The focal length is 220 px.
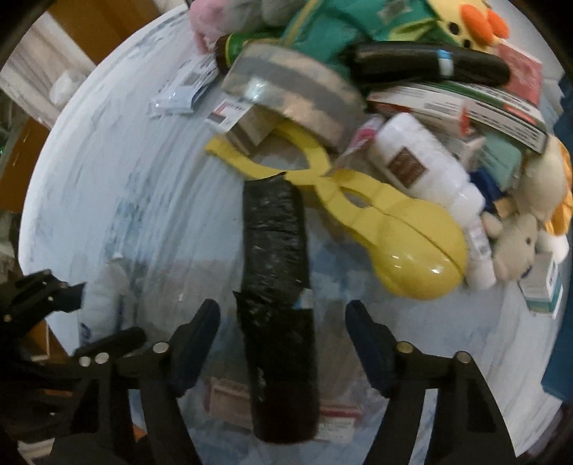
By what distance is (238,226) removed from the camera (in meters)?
0.135

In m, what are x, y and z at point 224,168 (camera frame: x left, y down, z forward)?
(0.044, -0.050, 0.141)

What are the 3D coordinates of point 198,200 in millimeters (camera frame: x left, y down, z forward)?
(61, -28, 140)

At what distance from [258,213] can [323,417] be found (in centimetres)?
14.5

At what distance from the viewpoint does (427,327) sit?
11.8 centimetres

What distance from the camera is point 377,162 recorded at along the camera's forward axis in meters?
0.114

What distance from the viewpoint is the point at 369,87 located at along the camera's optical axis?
10.5 centimetres

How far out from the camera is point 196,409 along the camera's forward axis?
115mm

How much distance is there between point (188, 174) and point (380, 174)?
132mm

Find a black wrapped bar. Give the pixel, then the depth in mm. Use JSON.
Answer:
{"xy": [278, 271], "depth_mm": 94}

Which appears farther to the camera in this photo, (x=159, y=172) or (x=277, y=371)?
(x=159, y=172)

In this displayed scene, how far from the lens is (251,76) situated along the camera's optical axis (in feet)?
0.316

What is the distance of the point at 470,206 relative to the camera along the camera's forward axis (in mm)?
87

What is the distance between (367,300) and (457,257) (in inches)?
2.49

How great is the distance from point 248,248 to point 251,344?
0.044m

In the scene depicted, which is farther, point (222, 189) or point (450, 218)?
point (222, 189)

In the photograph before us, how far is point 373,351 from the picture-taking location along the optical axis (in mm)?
73

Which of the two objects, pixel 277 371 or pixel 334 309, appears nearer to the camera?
pixel 277 371
